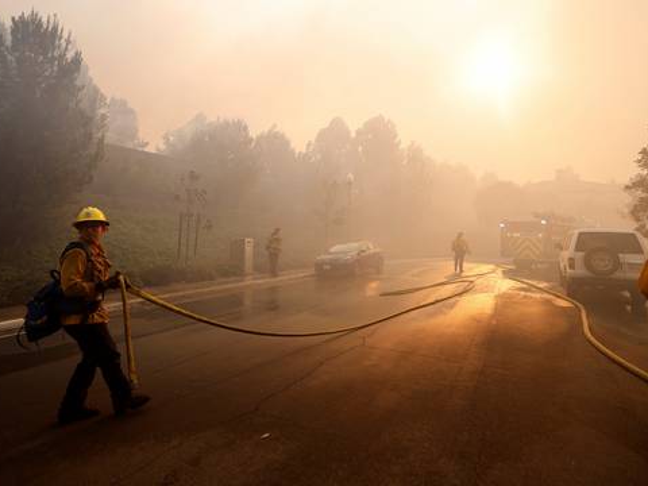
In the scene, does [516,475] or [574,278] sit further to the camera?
[574,278]

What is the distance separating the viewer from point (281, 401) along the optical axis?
411 centimetres

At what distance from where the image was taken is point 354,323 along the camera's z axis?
7.99m

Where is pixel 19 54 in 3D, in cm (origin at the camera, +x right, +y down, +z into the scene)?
(-1076, -668, 1468)

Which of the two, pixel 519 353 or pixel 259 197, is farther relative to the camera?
pixel 259 197

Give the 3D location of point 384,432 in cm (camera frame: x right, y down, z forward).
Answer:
(52, 161, 335)

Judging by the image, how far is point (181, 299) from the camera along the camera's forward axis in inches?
462

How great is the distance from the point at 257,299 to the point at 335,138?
51.5 meters

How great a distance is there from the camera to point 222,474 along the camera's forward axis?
2.82 m

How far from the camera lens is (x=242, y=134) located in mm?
32013

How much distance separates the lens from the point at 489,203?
2654 inches

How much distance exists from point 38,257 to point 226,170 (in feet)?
56.2

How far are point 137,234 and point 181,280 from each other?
738 centimetres

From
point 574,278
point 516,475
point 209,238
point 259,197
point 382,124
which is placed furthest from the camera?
point 382,124

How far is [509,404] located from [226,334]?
16.5ft

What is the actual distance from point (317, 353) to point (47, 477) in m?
3.54

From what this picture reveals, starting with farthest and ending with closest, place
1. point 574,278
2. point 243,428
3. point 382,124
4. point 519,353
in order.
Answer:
point 382,124
point 574,278
point 519,353
point 243,428

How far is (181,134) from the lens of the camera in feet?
237

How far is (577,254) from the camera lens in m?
9.72

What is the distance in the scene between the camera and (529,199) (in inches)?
3019

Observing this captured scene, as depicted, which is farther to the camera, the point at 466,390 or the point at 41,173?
the point at 41,173

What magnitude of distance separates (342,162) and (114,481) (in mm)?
57258

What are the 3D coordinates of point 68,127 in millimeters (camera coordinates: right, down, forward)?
(-9307, -4223, 15021)
